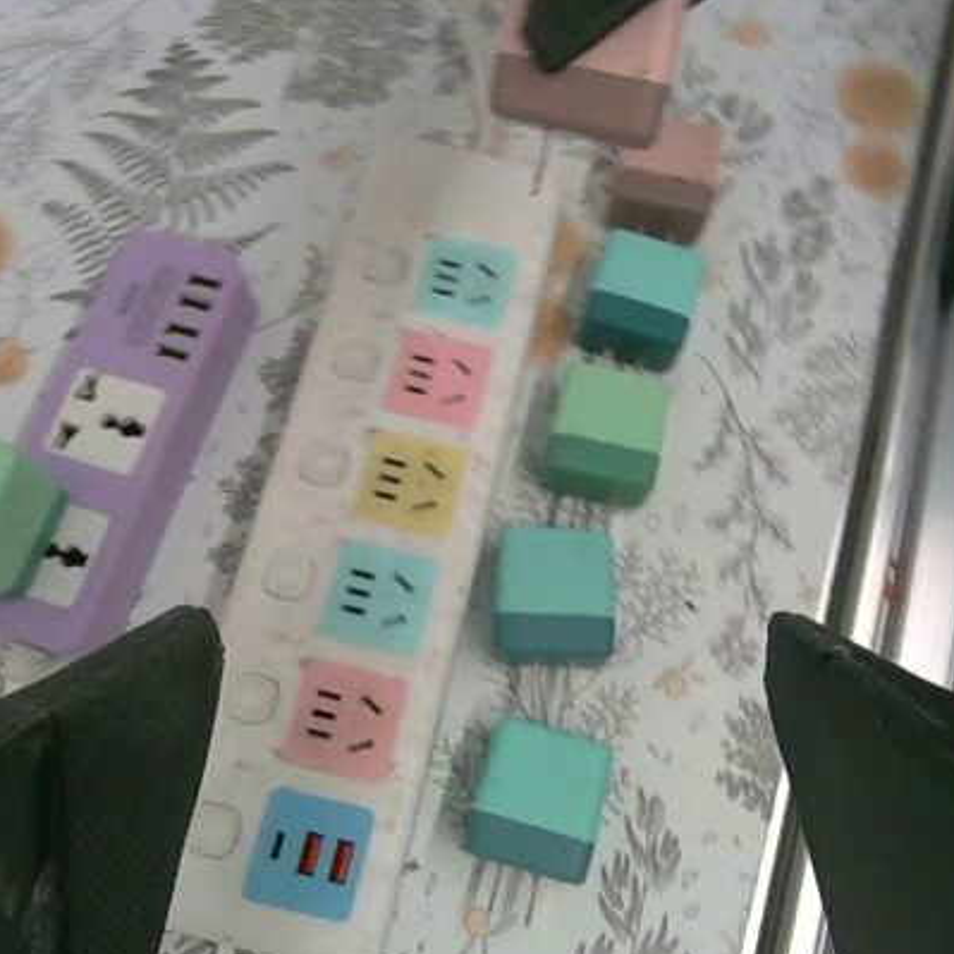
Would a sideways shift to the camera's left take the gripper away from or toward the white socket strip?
toward

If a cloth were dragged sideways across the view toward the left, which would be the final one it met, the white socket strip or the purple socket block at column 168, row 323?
the purple socket block

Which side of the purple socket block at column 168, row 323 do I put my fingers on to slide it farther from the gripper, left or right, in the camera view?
right

